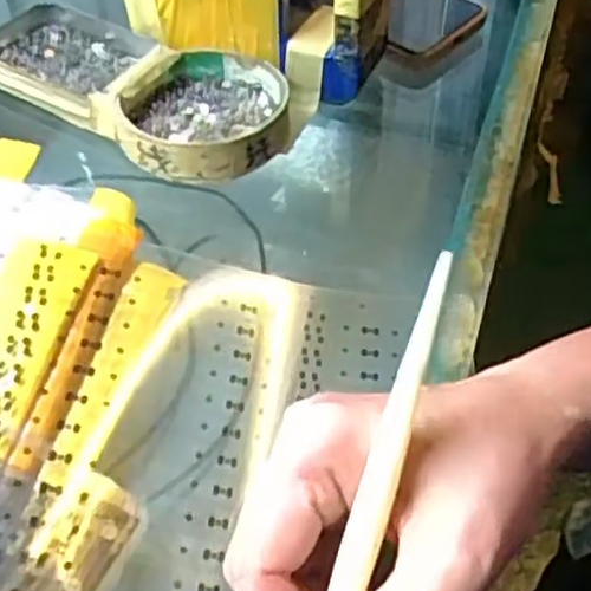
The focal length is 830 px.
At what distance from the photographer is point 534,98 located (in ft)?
1.505

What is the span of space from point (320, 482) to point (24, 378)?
0.115 m

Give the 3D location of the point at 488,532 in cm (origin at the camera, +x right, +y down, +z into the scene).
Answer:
(5.2, 6.3, 21.9)

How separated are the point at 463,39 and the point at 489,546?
342 mm

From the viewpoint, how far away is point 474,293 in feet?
1.166

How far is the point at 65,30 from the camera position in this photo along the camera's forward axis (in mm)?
477

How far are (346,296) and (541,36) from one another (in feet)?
0.838

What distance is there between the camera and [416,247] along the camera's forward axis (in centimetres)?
63.3

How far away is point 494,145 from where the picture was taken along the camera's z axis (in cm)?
42.4

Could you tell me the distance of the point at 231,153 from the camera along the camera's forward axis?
1.280 ft

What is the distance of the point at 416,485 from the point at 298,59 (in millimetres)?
267

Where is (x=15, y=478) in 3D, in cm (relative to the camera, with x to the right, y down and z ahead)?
(-8.5, 5.6, 26.7)

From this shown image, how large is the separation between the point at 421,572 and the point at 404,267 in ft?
1.389

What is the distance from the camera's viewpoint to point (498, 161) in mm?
416

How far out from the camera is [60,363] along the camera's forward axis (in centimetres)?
29.3

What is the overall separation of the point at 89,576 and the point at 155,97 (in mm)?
261

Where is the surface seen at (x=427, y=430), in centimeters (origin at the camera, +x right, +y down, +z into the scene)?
(3.8, 3.8, 23.4)

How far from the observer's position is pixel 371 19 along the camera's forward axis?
0.405 meters
